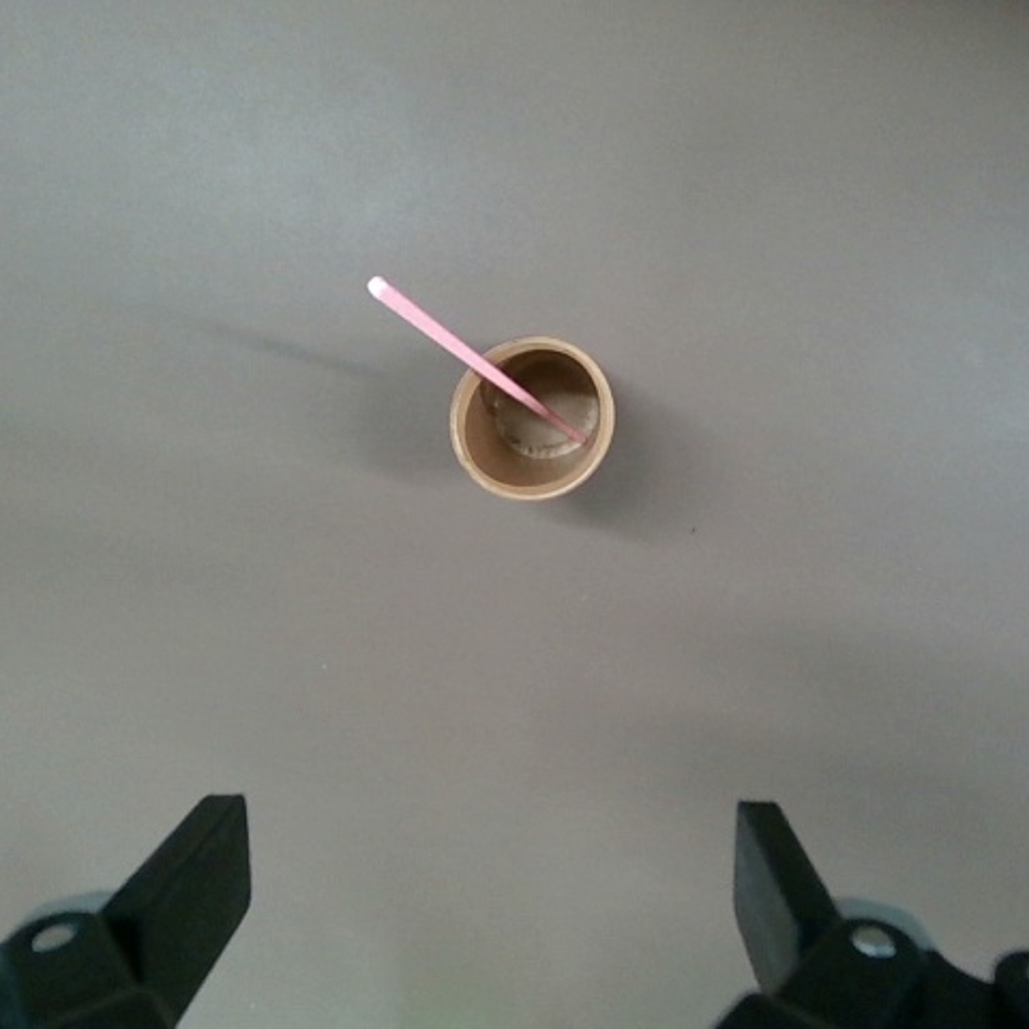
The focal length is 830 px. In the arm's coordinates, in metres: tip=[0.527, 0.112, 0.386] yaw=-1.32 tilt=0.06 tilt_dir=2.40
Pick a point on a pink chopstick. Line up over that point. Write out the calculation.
Pink chopstick: pixel (479, 365)
Where the gripper would land: (563, 519)
Gap right in the picture: about -0.034 m
Gap up in the picture: about 0.096 m
Picture right, in the arm's axes = (cos(yaw), sin(yaw)) = (cos(-1.32), sin(-1.32)) = (0.248, -0.969)
Picture up, in the arm's axes = (-sin(yaw), cos(yaw)) = (0.969, 0.248)
Move = gap right * picture right + gap up * picture up = -0.034 * (0.248, -0.969) + 0.096 * (0.969, 0.248) = (0.085, 0.057) m
Target = tip + move = (0.527, 0.112) + (0.085, 0.057) = (0.612, 0.169) m
Length of the move = sqrt(0.085^2 + 0.057^2) = 0.102 m
Lined up already (within 0.02 m)? 0.102 >= 0.02, so no
